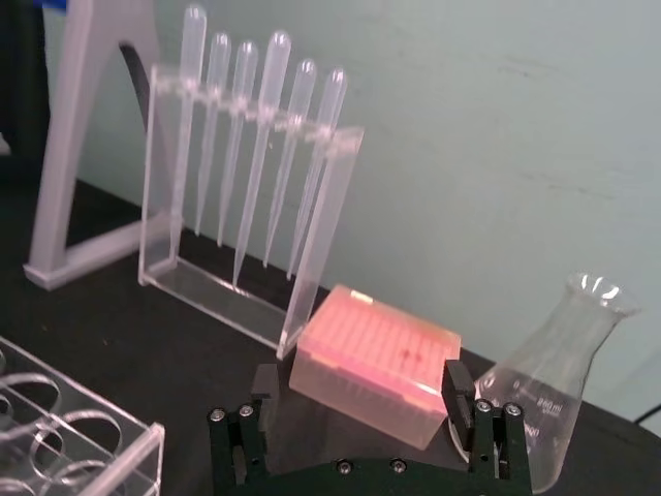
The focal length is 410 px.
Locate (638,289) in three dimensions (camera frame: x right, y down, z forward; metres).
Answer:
(0.473, 0.063, 0.616)

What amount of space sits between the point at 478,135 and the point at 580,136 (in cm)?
13.6

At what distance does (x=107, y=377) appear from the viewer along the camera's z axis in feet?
0.912

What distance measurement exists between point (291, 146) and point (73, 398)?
0.198 metres

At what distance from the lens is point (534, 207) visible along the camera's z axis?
2.042ft

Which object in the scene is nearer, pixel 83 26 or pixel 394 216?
pixel 83 26

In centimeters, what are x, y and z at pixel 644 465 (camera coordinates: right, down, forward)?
(26.1, 18.0, 33.5)

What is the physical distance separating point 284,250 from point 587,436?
566mm

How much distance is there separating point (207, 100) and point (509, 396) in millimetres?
290

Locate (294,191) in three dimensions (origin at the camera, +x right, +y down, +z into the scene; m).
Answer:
(-0.063, -0.104, 0.742)

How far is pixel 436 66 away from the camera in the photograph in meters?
0.591

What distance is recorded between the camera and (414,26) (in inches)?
22.89

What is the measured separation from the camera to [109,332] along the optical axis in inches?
12.28

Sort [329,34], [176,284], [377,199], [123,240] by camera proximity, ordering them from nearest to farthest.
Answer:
[176,284]
[123,240]
[329,34]
[377,199]

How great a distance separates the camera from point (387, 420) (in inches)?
11.37

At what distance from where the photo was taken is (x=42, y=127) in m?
0.806

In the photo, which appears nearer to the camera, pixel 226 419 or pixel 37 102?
pixel 226 419

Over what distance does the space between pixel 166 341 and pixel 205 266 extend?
0.374 feet

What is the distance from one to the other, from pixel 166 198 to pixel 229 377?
0.515 ft

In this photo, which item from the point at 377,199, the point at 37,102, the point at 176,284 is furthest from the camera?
the point at 37,102

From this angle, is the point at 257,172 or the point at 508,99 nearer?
the point at 257,172

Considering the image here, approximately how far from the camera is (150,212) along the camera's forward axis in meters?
0.341

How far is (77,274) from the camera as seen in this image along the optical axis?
35.2 centimetres
